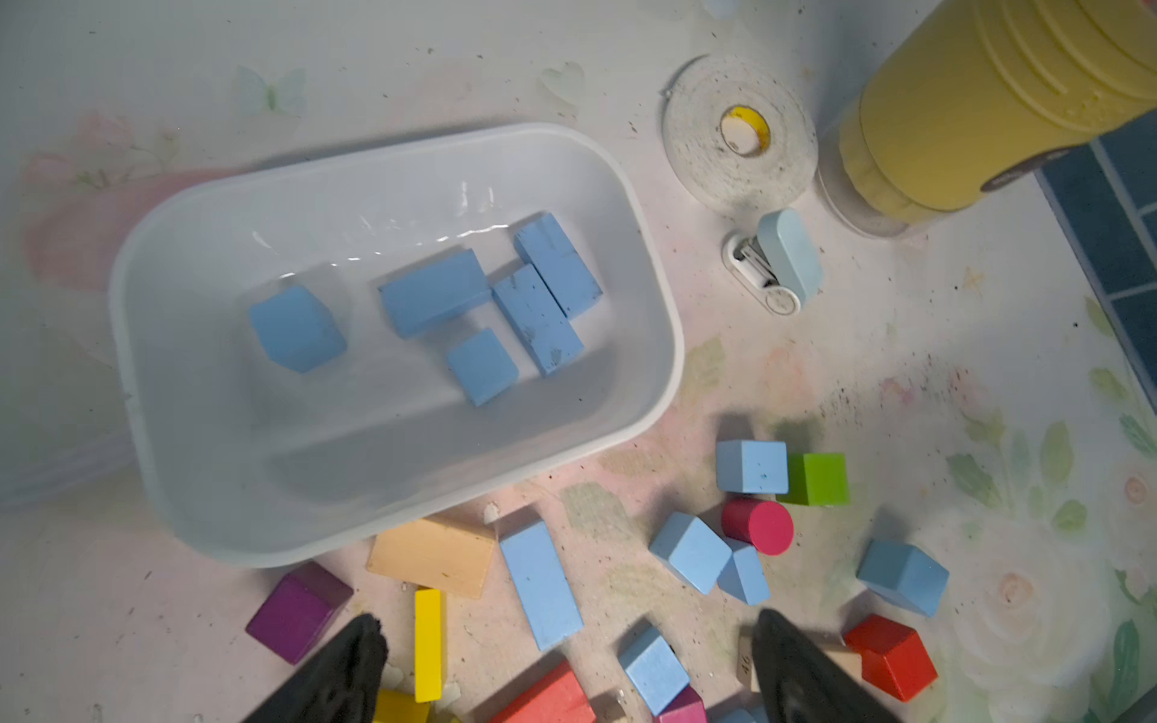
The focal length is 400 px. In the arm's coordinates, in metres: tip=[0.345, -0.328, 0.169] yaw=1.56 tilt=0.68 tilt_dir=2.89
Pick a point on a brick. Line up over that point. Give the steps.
Brick: at (749, 463)
Spot straight below the gripper: (520, 530)
Gap right in the picture ≈ 0.136 m
Gap up in the picture ≈ 0.034 m
Picture right, in the arm's axes = (cos(yaw), sin(yaw)) = (cos(1.56), sin(1.56)) = (0.011, 1.000)
Picture up, in the arm's axes = (-sin(yaw), cos(yaw)) = (-1.000, 0.011)
Move = gap right × picture right + gap up × picture up = 0.136 × (0.011, 1.000) + 0.034 × (-1.000, 0.011) = (-0.033, 0.136) m
Target = tip + move = (0.345, -0.328) + (-0.033, 0.136) = (0.312, -0.192) m
Distance to move = √((-0.033)² + 0.136²) = 0.140 m
Lined up before the move (within 0.02 m)? 0.140 ≥ 0.02, so no
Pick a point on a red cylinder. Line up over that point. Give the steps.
Red cylinder: at (757, 520)
Spot straight below the gripper: (520, 530)
Gap right in the picture ≈ 0.138 m
Gap up in the picture ≈ 0.003 m
Picture right, in the arm's axes = (cos(yaw), sin(yaw)) = (cos(1.56), sin(1.56)) = (0.011, 1.000)
Picture up, in the arm's axes = (-sin(yaw), cos(yaw)) = (-1.000, 0.011)
Move = gap right × picture right + gap up × picture up = 0.138 × (0.011, 1.000) + 0.003 × (-1.000, 0.011) = (-0.001, 0.138) m
Target = tip + move = (0.345, -0.328) + (-0.001, 0.138) = (0.344, -0.190) m
Distance to move = √((-0.001)² + 0.138²) = 0.138 m
Lined up before the move (within 0.02 m)? 0.138 ≥ 0.02, so no
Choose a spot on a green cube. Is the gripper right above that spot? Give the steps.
Green cube: at (817, 473)
Spot straight below the gripper: (520, 530)
Gap right in the picture ≈ 0.182 m
Gap up in the picture ≈ 0.029 m
Picture right, in the arm's axes = (cos(yaw), sin(yaw)) = (cos(1.56), sin(1.56)) = (0.011, 1.000)
Picture up, in the arm's axes = (-sin(yaw), cos(yaw)) = (-1.000, 0.011)
Move = gap right × picture right + gap up × picture up = 0.182 × (0.011, 1.000) + 0.029 × (-1.000, 0.011) = (-0.027, 0.182) m
Target = tip + move = (0.345, -0.328) + (-0.027, 0.182) = (0.318, -0.146) m
Distance to move = √((-0.027)² + 0.182²) = 0.184 m
Lined up (within 0.02 m)? 0.184 ≥ 0.02, so no
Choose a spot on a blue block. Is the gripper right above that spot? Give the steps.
Blue block: at (299, 335)
Spot straight below the gripper: (520, 530)
Gap right in the picture ≈ -0.117 m
Gap up in the picture ≈ 0.097 m
Picture right, in the arm's axes = (cos(yaw), sin(yaw)) = (cos(1.56), sin(1.56)) = (0.011, 1.000)
Picture up, in the arm's axes = (-sin(yaw), cos(yaw)) = (-1.000, 0.011)
Move = gap right × picture right + gap up × picture up = -0.117 × (0.011, 1.000) + 0.097 × (-1.000, 0.011) = (-0.098, -0.116) m
Target = tip + move = (0.345, -0.328) + (-0.098, -0.116) = (0.247, -0.444) m
Distance to move = √((-0.098)² + (-0.116)²) = 0.152 m
Lined up (within 0.02 m)? 0.152 ≥ 0.02, so no
